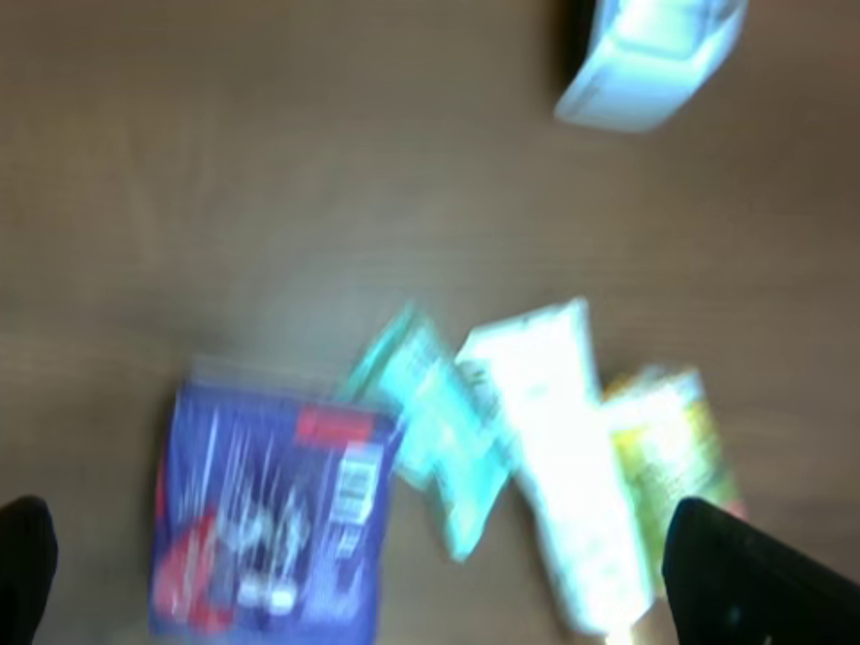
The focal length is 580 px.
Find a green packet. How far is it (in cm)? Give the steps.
Location: (405, 377)
Edge pixels: (375, 343), (490, 510)
Size in the image = sqrt((490 - 375)**2 + (510 - 343)**2) = 203 px
Physical size ~ 12.5 cm
Depth = focal length * physical size / size in the image = 580 * 12.5 / 203 = 35.7 cm
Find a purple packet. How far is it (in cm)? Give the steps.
Location: (273, 477)
Edge pixels: (156, 506), (383, 534)
Size in the image = sqrt((383 - 156)**2 + (534 - 506)**2) = 229 px
Physical size ~ 11.8 cm
Depth = focal length * physical size / size in the image = 580 * 11.8 / 229 = 29.9 cm
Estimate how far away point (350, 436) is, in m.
0.302
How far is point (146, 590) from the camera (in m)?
0.337
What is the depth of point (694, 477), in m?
0.356
